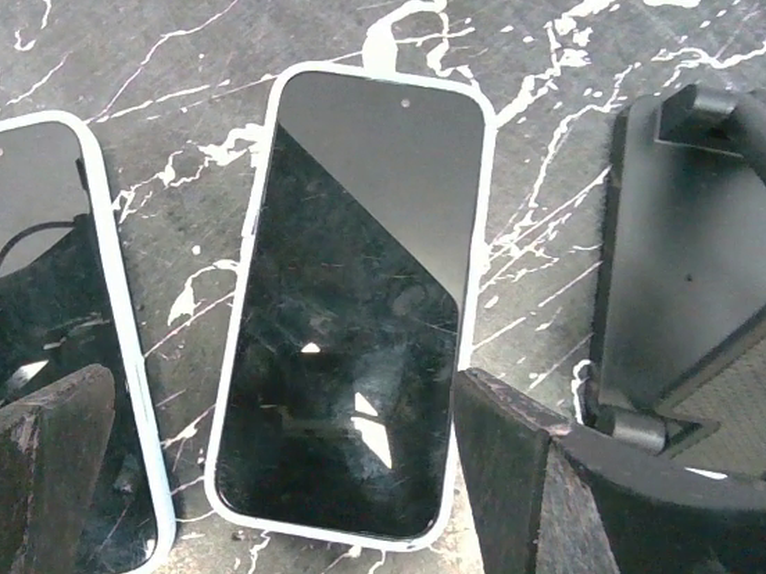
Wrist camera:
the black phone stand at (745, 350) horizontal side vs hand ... Right.
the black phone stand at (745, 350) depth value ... 13.4cm.
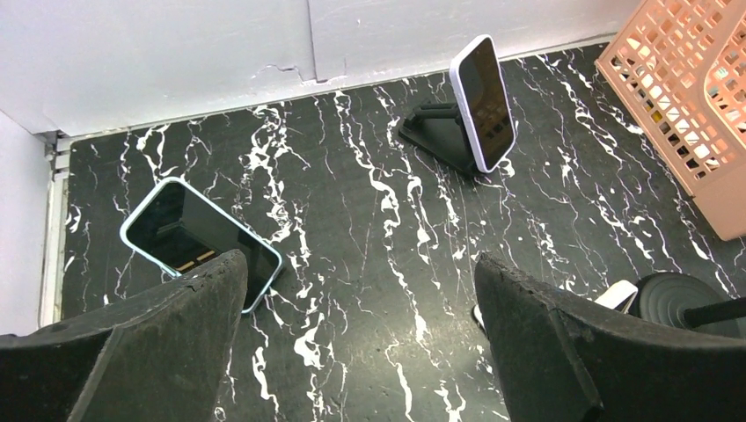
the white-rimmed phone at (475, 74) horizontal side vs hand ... Right.
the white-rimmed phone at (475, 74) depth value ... 41.5cm.
